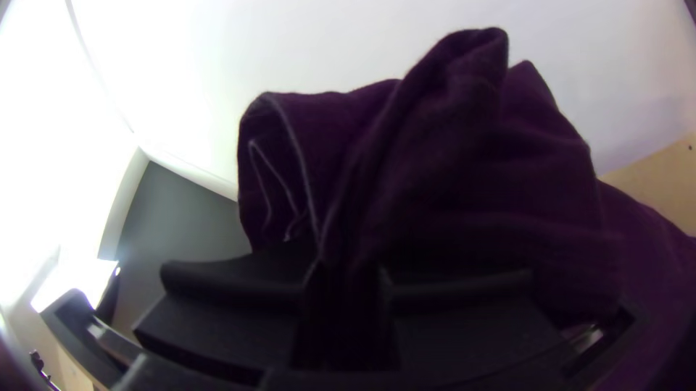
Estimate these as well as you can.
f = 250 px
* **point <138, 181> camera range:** 1.471 meters.
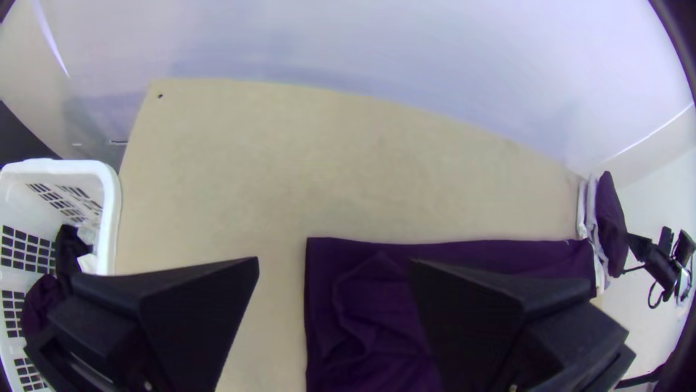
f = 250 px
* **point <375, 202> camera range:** 0.271 meters.
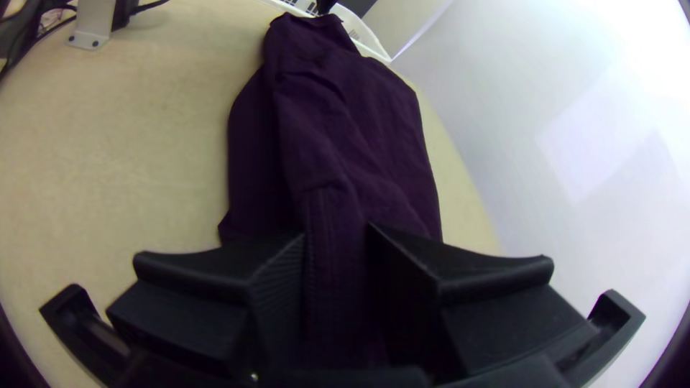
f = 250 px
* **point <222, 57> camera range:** 0.228 meters.
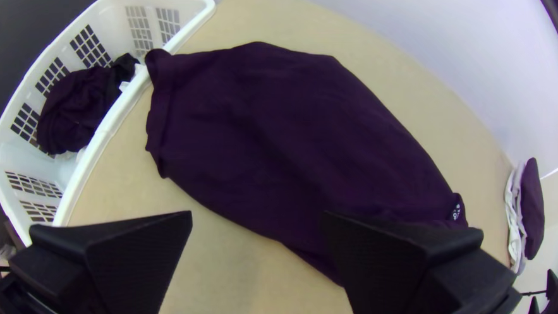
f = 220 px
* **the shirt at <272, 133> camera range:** 0.229 meters.
